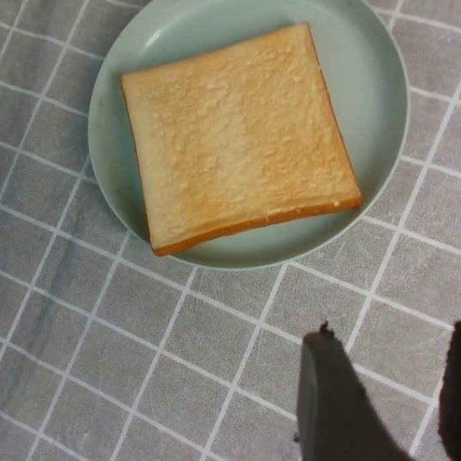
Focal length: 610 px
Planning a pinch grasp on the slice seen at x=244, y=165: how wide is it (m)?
0.108 m
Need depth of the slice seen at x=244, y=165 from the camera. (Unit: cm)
33.3 cm
